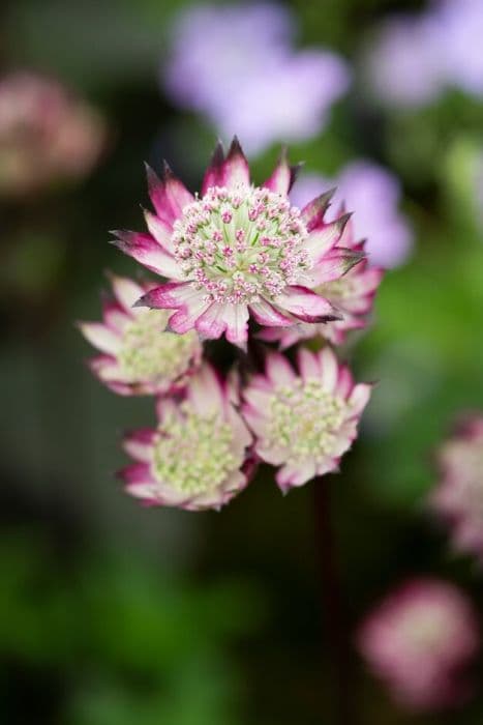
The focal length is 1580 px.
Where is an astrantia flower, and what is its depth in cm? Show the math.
Pixel: (238, 251)
Edges: (120, 232), (348, 269)
Size in pixels = sqrt((348 - 120)^2 + (269 - 232)^2) = 231 px
Real size: about 3.0 cm
Distance from the camera = focal length * real size / size in pixels = 1580 * 3.0 / 231 = 20.5 cm
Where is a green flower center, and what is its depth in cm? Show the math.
Pixel: (241, 244)
Edges: (173, 236), (306, 252)
Size in pixels = sqrt((306 - 173)^2 + (252 - 236)^2) = 134 px
Real size: about 1.7 cm
Distance from the camera = focal length * real size / size in pixels = 1580 * 1.7 / 134 = 20.0 cm
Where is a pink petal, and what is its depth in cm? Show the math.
Pixel: (148, 253)
Edges: (115, 232), (182, 276)
Size in pixels = sqrt((182 - 115)^2 + (276 - 232)^2) = 80 px
Real size: about 1.0 cm
Distance from the camera = focal length * real size / size in pixels = 1580 * 1.0 / 80 = 19.8 cm
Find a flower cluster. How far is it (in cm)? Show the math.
Pixel: (241, 303)
Edges: (213, 505), (235, 139)
Size in pixels = sqrt((235 - 213)^2 + (505 - 139)^2) = 367 px
Real size: about 5.0 cm
Distance from the camera = focal length * real size / size in pixels = 1580 * 5.0 / 367 = 21.5 cm
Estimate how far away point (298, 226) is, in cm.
20.4
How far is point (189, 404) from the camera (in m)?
0.222
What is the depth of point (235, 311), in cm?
20.1
